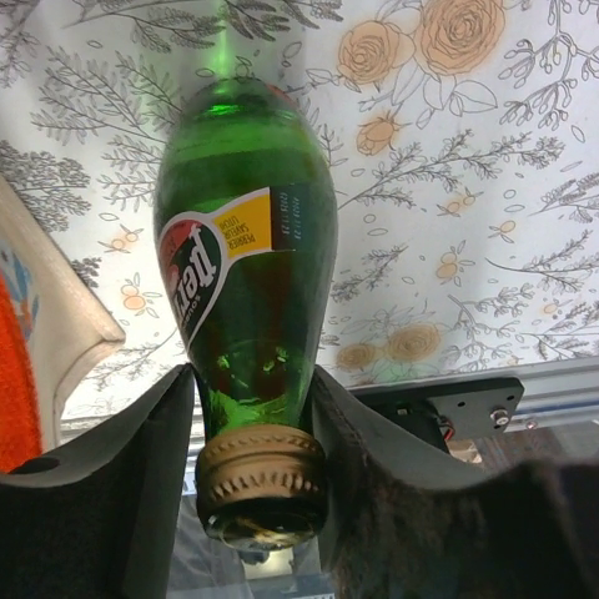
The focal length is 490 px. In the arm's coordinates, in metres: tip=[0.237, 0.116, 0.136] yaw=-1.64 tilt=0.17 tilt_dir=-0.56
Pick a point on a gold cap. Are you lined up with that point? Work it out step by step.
Gold cap: at (262, 489)
Where the gripper would land: (246, 366)
Gap right in the image ≈ 0.000 m
Gap up in the image ≈ 0.019 m (measured parallel to the ground, though from here the point appears below the landing spot)
Image right, in the arm's axes = (cos(yaw), sin(yaw)) = (cos(-1.64), sin(-1.64)) = (-0.069, -0.998)
Image up, in the arm's axes = (-sin(yaw), cos(yaw)) = (0.998, -0.069)
Move = gap right * image right + gap up * image up = 0.000 * (-0.069, -0.998) + 0.019 * (0.998, -0.069) = (0.019, -0.001) m
Goal = tip + move = (0.237, 0.116) + (0.019, -0.001) = (0.256, 0.115) m
Distance to move = sqrt(0.019^2 + (-0.001)^2) = 0.019 m
Lined up (within 0.02 m)? 0.019 < 0.02, so yes
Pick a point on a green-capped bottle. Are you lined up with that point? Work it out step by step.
Green-capped bottle: at (246, 200)
Where the gripper would land: (246, 366)
Gap right in the image ≈ 0.002 m
Gap up in the image ≈ 0.046 m
Image right, in the arm's axes = (cos(yaw), sin(yaw)) = (cos(-1.64), sin(-1.64)) = (-0.069, -0.998)
Image up, in the arm's axes = (-sin(yaw), cos(yaw)) = (0.998, -0.069)
Move = gap right * image right + gap up * image up = 0.002 * (-0.069, -0.998) + 0.046 * (0.998, -0.069) = (0.046, -0.005) m
Goal = tip + move = (0.237, 0.116) + (0.046, -0.005) = (0.283, 0.111) m
Distance to move = sqrt(0.046^2 + (-0.005)^2) = 0.046 m
Lined up (within 0.02 m)? 0.046 >= 0.02, so no
